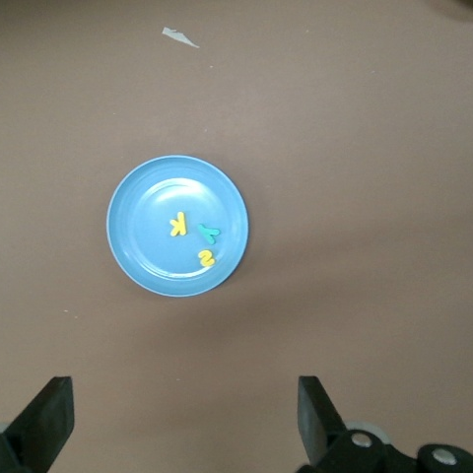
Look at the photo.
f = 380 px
- What planar nudge makes the fingers point straight at the blue plate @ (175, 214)? Reply in plain English.
- In the plane at right angles to the fingers, the tool must move to align with the blue plate by 4.0 centimeters left and 6.6 centimeters up.
- Give the depth of the blue plate relative to the camera. Reply in plain English.
- In this image, the depth of the blue plate is roughly 54.4 centimeters.
